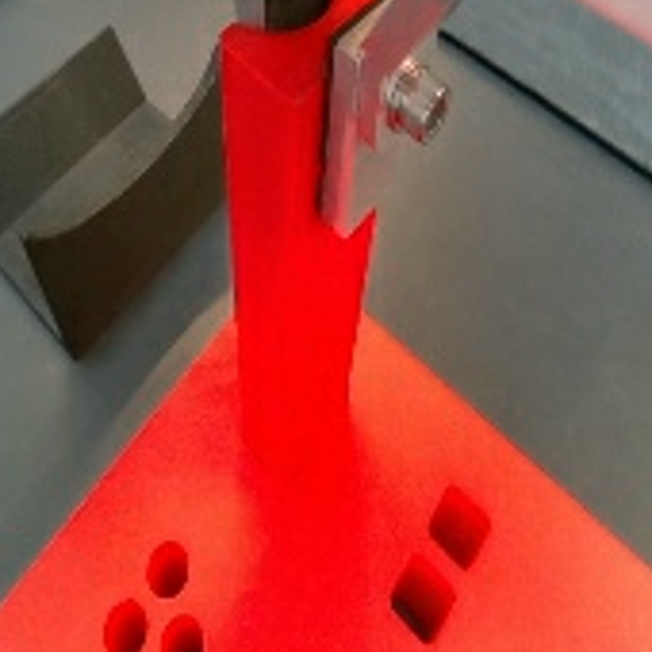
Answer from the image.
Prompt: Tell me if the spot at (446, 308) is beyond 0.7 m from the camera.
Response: no

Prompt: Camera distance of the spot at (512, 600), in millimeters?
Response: Depth: 216 mm.

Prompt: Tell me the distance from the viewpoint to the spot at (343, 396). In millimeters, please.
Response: It's about 232 mm away.

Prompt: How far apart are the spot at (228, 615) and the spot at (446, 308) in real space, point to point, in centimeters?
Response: About 16.9 cm apart.

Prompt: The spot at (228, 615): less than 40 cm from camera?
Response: yes

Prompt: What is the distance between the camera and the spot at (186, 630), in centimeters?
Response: Depth: 21.4 cm.

